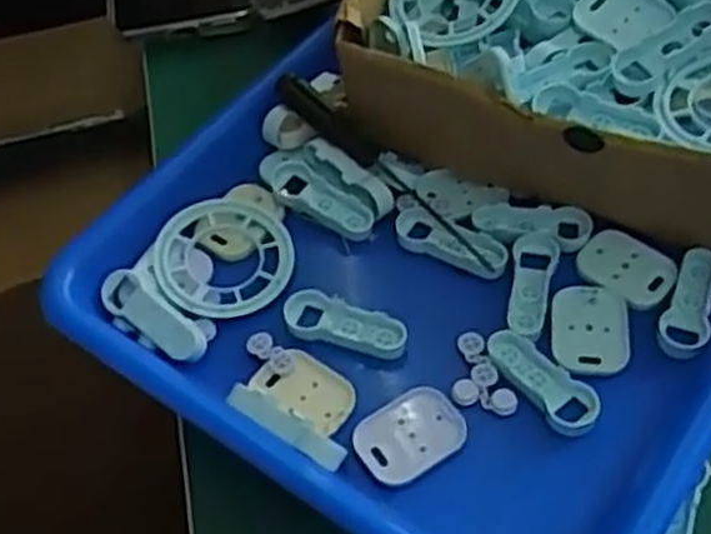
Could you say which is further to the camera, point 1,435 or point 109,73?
point 109,73

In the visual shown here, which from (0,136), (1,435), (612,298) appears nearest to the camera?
(612,298)

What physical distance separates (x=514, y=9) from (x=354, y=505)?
0.22m

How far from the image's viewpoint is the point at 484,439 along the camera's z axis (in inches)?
13.62

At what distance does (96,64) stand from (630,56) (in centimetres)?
53.6

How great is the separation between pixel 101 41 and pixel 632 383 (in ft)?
1.95

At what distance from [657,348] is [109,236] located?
0.23m

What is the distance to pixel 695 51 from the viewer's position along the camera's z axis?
0.35m

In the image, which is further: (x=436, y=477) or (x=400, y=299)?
(x=400, y=299)

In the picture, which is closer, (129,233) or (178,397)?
(178,397)

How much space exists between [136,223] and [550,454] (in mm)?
194

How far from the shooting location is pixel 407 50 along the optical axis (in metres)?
0.38

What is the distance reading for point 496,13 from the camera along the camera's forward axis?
0.39m

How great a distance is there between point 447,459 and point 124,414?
0.20 meters

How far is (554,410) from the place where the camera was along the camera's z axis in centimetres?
34.7

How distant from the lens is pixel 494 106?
0.35m

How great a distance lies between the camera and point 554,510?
32.5 cm

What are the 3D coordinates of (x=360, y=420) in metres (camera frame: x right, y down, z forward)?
(0.002, 0.058, 0.353)

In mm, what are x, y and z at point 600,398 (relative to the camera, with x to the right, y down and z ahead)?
(93, 50, 349)

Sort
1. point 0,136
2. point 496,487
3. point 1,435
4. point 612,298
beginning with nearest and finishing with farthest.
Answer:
point 496,487
point 612,298
point 1,435
point 0,136

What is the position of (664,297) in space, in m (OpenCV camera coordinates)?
(0.123, 0.012, 0.369)

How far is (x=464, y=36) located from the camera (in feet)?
1.28

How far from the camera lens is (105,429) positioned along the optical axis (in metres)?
0.47
